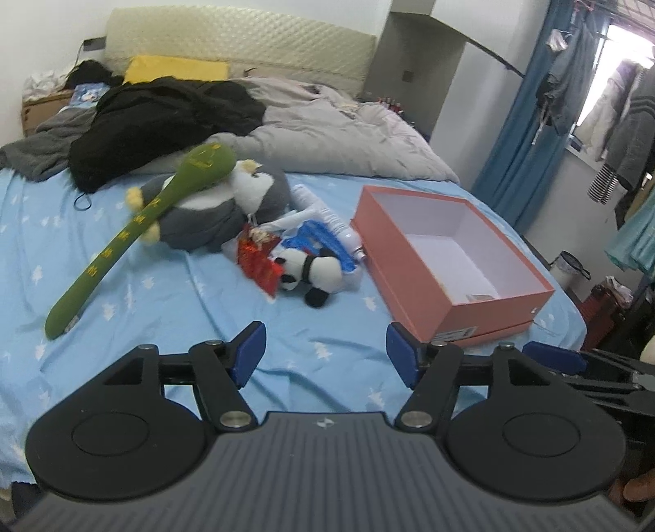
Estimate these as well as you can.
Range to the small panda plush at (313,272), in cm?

Somewhere near 46.4 centimetres.

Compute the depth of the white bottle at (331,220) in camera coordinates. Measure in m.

Maybe 0.599 metres.

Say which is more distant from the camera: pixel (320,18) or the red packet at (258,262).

Pixel (320,18) is the more distant one.

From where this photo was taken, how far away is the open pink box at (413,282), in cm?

Around 45.4 centimetres.

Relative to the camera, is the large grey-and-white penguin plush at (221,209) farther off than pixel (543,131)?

Nope.

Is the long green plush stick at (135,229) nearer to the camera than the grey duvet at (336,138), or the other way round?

The long green plush stick is nearer the lens.

